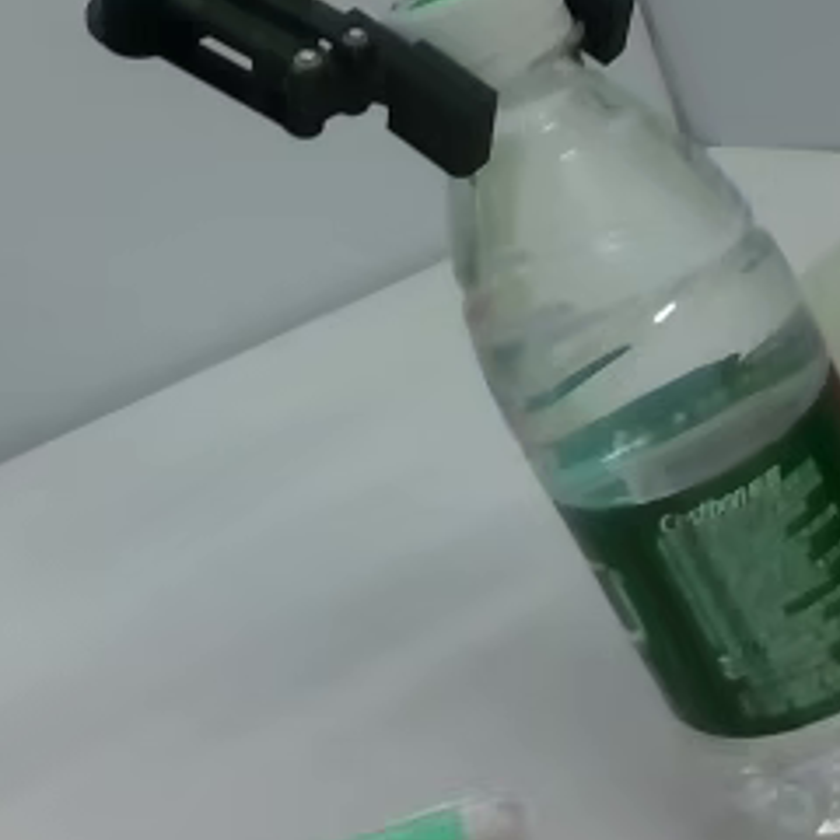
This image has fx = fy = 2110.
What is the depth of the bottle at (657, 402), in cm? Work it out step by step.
Actual size ~ 5.8 cm
Endpoints: (538, 469), (810, 318)
Size in the image = sqrt((810 - 538)**2 + (469 - 318)**2) = 311 px
Distance from the camera = focal length * actual size / size in the image = 2110 * 5.8 / 311 = 39.4 cm
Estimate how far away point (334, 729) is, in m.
0.556
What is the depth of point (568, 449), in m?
0.397
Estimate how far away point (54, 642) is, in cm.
68.5
